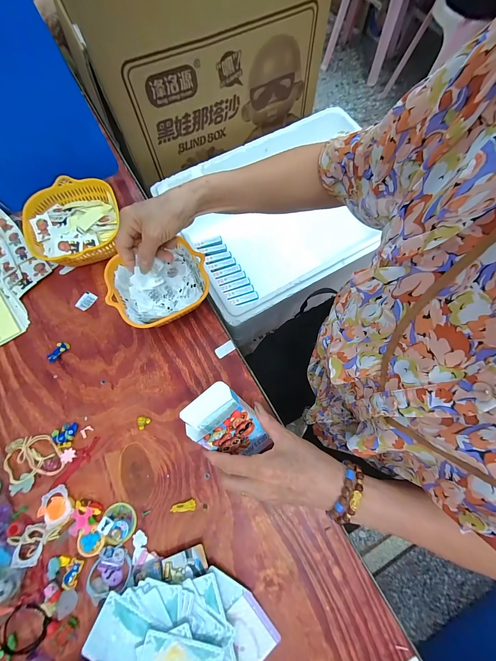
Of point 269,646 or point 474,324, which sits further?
point 269,646

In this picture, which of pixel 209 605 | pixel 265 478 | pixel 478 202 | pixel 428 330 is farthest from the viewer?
pixel 209 605

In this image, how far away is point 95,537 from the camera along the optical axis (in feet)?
1.06

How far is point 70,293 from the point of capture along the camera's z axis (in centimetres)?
43.3

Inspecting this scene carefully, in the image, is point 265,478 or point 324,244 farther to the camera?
point 324,244

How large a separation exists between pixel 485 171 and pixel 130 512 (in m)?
0.48

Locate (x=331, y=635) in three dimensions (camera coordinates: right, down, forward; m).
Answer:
(0.099, 0.363, 0.300)

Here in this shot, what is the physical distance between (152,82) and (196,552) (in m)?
0.80

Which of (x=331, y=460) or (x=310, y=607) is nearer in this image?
(x=331, y=460)

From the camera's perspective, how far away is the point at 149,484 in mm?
346

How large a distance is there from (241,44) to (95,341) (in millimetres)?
658

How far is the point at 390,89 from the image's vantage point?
1460 millimetres

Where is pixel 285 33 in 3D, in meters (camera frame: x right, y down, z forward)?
(0.082, -0.648, 0.550)

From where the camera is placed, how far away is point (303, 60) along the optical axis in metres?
0.61

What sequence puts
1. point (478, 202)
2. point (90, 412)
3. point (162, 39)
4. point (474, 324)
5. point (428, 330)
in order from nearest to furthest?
point (478, 202), point (474, 324), point (428, 330), point (90, 412), point (162, 39)

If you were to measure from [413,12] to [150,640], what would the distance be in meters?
2.56

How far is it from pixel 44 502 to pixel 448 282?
1.629 ft

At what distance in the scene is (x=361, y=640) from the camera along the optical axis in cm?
29.9

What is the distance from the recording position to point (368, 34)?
1.61m

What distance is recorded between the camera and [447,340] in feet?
0.59

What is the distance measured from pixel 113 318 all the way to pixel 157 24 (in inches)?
23.51

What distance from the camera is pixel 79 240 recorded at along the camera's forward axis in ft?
1.34

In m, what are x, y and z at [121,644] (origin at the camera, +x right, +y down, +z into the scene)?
(-0.139, 0.345, 0.277)
